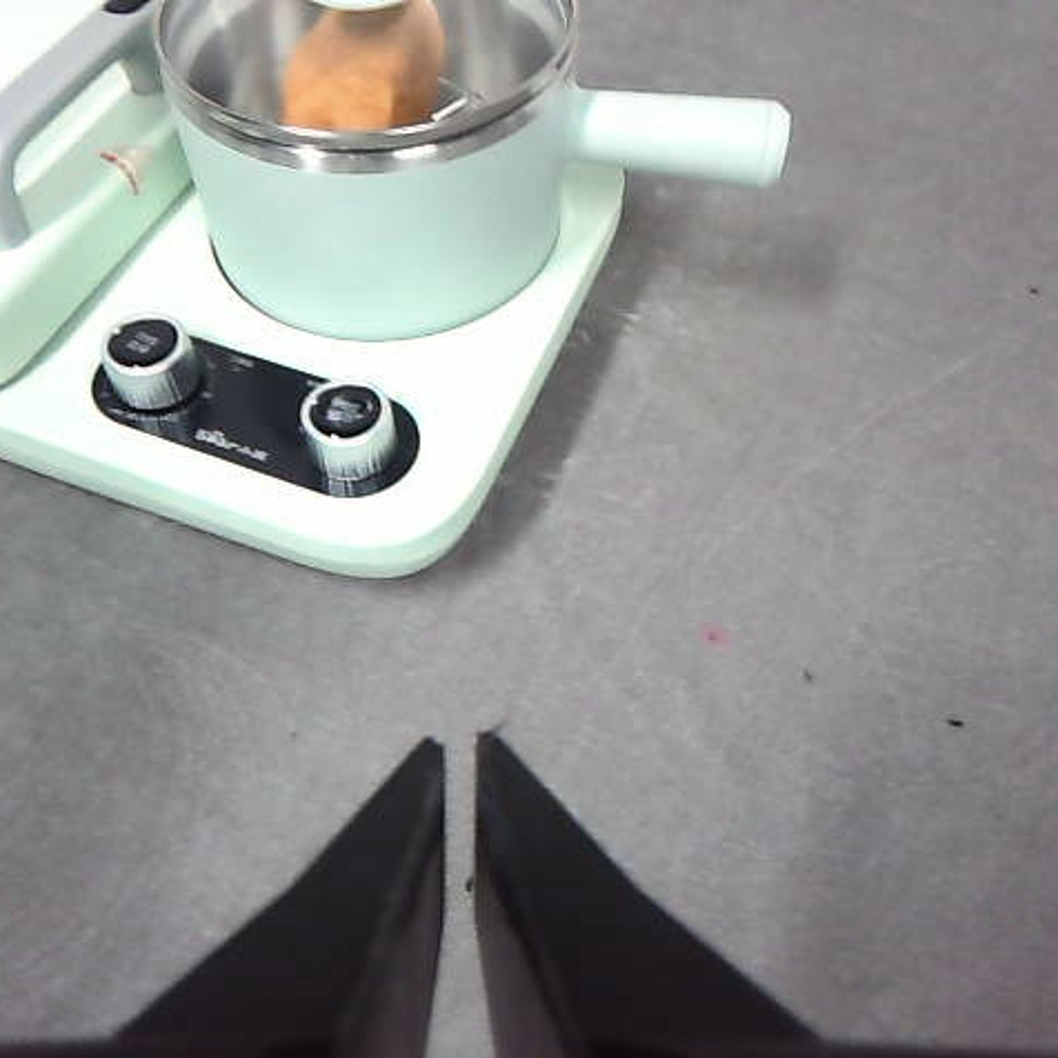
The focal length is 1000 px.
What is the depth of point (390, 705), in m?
0.375
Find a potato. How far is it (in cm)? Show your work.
Position in the image: (361, 63)
Endpoints: (287, 65), (445, 65)
Span in pixels = 445 - 287 = 158 px
True span ~ 6.0 cm
Depth = focal length * true span / span in pixels = 1000 * 6.0 / 158 = 38.0 cm
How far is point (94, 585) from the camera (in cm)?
40.7
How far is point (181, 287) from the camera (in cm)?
42.6
